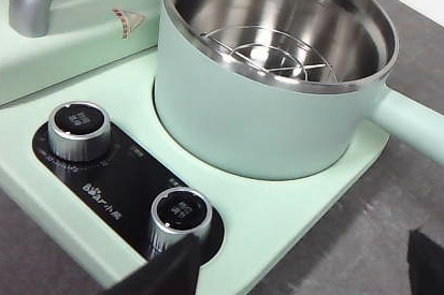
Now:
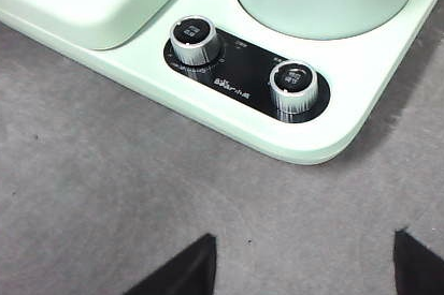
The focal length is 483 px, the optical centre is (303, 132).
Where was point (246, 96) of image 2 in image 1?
[116, 216]
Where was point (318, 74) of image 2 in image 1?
[215, 214]
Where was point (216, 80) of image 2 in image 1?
[86, 186]
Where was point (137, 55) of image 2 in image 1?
[0, 127]
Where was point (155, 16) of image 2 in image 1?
[44, 90]
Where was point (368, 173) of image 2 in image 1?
out of view
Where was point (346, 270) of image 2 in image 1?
out of view
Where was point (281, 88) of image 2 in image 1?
[162, 219]
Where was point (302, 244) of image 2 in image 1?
out of view
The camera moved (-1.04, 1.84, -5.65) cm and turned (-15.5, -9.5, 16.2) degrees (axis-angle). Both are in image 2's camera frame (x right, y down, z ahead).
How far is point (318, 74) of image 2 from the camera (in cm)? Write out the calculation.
Same point in image 1: (215, 214)
Lens distortion: small
With the camera's turn undone = (215, 214) rotated by (15.5, 9.5, -16.2) degrees = (303, 93)
Parallax in y = 93 - 74 = 19 px
Pixels from centre = 93 - 132 = -39 px
Depth = (focal length * move down - pixels from centre * move ahead) / parallax = (483 * 1.84 - (-39) * (-5.65)) / 19 = (888.72 - 220.35) / 19 = 668.37 / 19 = 35.2 cm
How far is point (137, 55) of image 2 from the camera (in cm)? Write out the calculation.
Same point in image 1: (0, 127)
Lens distortion: small
With the camera's turn undone = (0, 127) rotated by (15.5, 9.5, -16.2) degrees = (90, 70)
Parallax in x = 90 - 137 = -47 px
Pixels from centre = 90 - 303 = -213 px
Depth = (focal length * move right - pixels from centre * move ahead) / parallax = (483 * (-1.04) - (-213) * (-5.65)) / (-47) = (-502.32 - 1203.45) / (-47) = -1705.77 / (-47) = 36.3 cm
